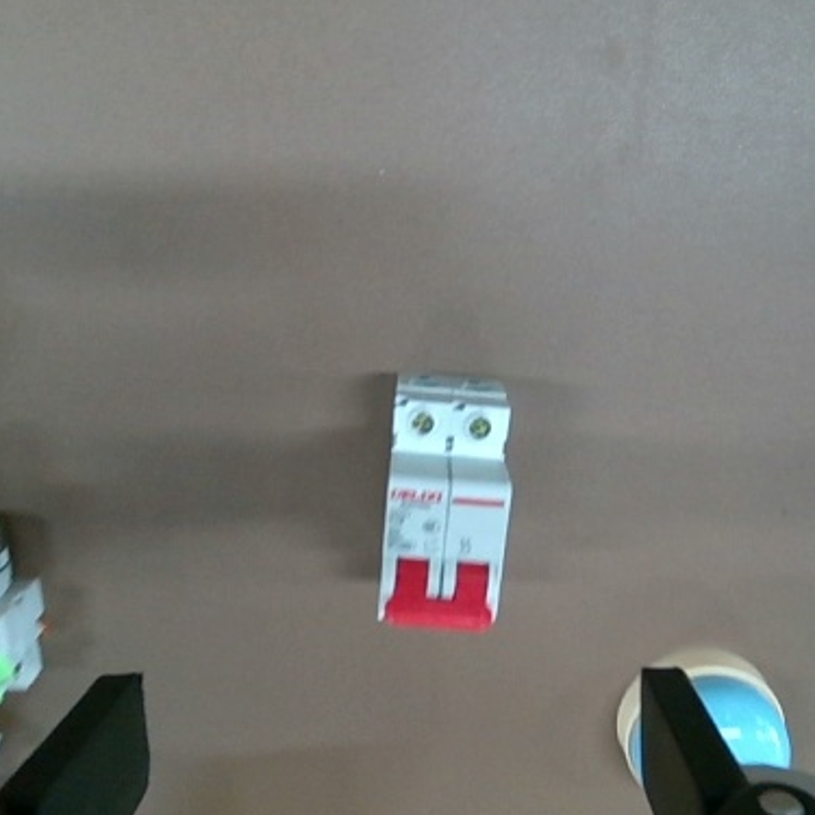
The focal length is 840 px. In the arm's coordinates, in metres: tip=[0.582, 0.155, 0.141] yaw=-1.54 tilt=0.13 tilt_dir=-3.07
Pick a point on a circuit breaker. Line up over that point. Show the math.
Circuit breaker: pixel (448, 500)
Spot straight below the gripper: (406, 515)
Error right in the image ≈ 0.012 m
Error up in the image ≈ 0.005 m
Image right, in the arm's axes = (cos(yaw), sin(yaw)) = (cos(-1.54), sin(-1.54)) = (0.031, -1.000)
Image up, in the arm's axes = (-sin(yaw), cos(yaw)) = (1.000, 0.031)
Move = error right * image right + error up * image up = 0.012 * (0.031, -1.000) + 0.005 * (1.000, 0.031) = (0.005, -0.012) m
New position = tip + move = (0.582, 0.155) + (0.005, -0.012) = (0.587, 0.143) m
Distance to move = sqrt(0.005^2 + (-0.012)^2) = 0.013 m
Already lined up (within 0.02 m)? 0.013 < 0.02, so yes
